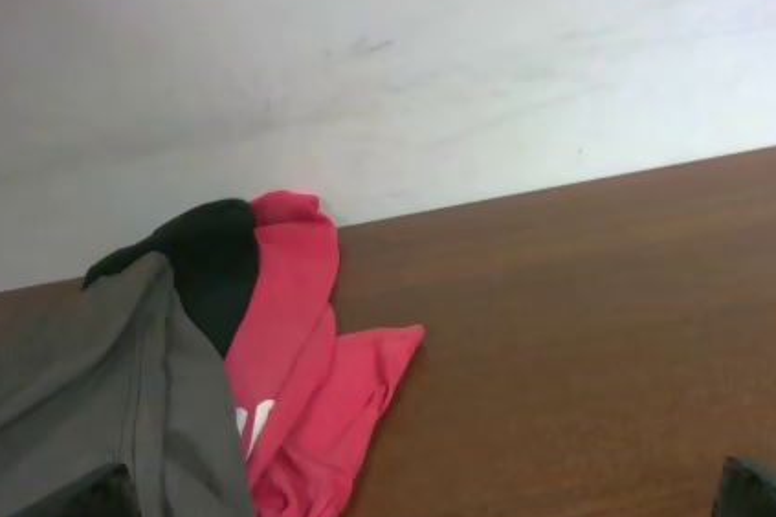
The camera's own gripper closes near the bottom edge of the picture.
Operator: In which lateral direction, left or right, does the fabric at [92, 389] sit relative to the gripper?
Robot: Left.
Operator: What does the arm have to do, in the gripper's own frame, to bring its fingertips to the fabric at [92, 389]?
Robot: Left 219 millimeters, down 159 millimeters and forward 242 millimeters.
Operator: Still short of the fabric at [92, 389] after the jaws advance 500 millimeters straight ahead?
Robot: Nope.
